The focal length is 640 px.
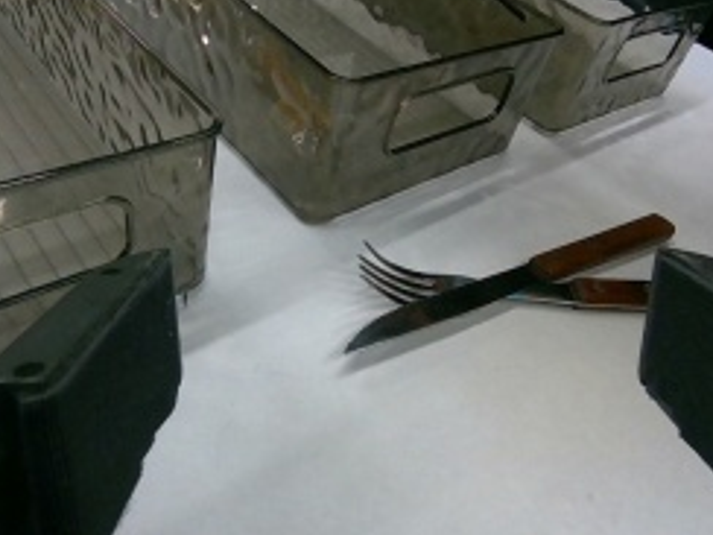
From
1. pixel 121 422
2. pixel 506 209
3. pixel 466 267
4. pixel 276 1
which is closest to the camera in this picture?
pixel 121 422

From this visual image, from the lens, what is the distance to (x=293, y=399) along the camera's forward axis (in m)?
0.227

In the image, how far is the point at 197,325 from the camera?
0.240 meters

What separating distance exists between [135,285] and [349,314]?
0.176 m

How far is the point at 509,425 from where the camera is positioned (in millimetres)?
237

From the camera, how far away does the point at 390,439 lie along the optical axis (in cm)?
22.3

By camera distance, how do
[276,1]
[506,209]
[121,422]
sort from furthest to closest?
[276,1] > [506,209] > [121,422]

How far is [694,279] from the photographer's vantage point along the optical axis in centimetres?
8.4

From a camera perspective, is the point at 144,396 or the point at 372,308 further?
the point at 372,308

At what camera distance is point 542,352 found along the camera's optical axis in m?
0.266

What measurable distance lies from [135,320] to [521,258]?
0.247 m

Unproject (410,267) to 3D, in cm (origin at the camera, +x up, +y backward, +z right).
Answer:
(0.0, -28.5, 2.4)

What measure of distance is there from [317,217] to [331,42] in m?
0.182

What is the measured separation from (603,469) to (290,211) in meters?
0.168

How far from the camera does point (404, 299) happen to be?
267 millimetres

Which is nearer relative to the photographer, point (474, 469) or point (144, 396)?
point (144, 396)

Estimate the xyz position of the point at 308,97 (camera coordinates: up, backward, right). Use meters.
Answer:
(0.069, -0.254, -0.019)

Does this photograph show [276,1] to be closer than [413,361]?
No

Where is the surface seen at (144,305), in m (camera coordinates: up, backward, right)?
(-0.005, -0.086, -0.029)

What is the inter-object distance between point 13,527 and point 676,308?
0.086 m

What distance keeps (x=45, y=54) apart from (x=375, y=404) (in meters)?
0.248

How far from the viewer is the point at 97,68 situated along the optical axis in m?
0.270

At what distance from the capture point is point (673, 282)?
8.8 centimetres
